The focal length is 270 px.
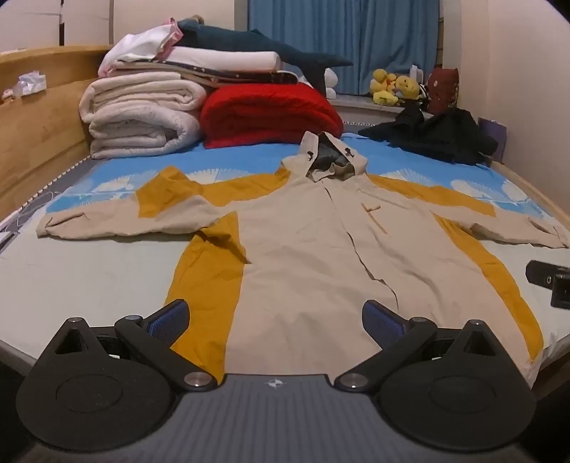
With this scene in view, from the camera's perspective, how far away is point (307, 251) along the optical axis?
17.90 inches

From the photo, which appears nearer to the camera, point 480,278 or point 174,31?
point 480,278

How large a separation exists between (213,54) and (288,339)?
45.39 inches

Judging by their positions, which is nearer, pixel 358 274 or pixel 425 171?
pixel 358 274

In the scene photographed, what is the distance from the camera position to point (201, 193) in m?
0.629

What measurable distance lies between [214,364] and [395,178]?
723mm

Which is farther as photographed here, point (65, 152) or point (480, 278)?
point (65, 152)

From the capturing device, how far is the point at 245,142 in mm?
1036

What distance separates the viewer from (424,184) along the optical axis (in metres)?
0.742

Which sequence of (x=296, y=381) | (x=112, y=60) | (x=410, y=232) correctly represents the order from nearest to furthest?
(x=296, y=381)
(x=410, y=232)
(x=112, y=60)

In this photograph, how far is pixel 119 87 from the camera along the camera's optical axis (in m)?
0.886

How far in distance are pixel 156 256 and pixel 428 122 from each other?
4.321 ft

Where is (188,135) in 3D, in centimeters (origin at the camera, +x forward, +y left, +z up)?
(96.8, 35.8, 41.2)

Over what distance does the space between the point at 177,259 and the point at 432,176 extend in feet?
2.857

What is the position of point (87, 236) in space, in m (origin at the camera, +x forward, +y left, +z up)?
(0.496, 0.437, 0.002)

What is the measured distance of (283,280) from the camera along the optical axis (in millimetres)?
369

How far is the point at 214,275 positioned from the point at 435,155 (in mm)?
1111

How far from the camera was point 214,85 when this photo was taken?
0.988 meters

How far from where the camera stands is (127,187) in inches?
28.97

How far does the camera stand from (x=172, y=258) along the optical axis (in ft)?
1.483

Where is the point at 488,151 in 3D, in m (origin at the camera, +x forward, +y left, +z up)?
(0.953, -1.046, 0.425)

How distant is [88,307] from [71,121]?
1.052 metres

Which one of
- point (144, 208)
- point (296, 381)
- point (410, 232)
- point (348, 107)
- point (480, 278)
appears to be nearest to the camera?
point (296, 381)
